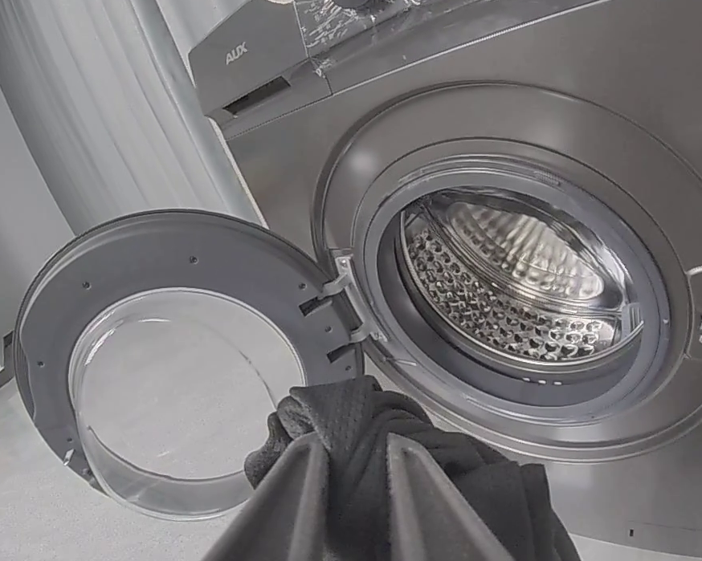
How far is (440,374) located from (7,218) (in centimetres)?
410.2

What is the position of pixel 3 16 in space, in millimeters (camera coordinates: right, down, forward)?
(-2456, -1756, 1998)

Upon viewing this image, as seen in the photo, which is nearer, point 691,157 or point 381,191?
point 691,157

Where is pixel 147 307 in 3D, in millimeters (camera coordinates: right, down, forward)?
(-236, 36, 459)

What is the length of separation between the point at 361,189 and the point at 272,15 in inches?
7.74

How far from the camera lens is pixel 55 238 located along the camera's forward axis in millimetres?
3355

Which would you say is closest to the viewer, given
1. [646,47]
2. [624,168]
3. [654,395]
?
[646,47]

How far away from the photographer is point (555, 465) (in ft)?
1.623

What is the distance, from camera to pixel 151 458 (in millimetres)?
537

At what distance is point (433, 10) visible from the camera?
0.833 feet

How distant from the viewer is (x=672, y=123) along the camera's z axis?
214 millimetres

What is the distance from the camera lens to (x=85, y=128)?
1.901 m

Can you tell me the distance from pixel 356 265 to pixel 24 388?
18.43 inches

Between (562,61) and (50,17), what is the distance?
7.657ft

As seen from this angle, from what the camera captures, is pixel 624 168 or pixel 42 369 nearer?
pixel 624 168

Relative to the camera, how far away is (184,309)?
1.547 ft

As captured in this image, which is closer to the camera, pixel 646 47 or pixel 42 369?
pixel 646 47

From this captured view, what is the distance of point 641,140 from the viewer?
0.235 meters

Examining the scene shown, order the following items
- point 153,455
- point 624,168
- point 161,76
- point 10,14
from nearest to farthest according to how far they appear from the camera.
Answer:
point 624,168, point 153,455, point 161,76, point 10,14

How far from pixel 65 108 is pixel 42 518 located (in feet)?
6.775

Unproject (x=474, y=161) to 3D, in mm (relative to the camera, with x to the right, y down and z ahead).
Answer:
(102, -96, 327)

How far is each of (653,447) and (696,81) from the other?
372 millimetres

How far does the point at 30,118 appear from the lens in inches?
103.47
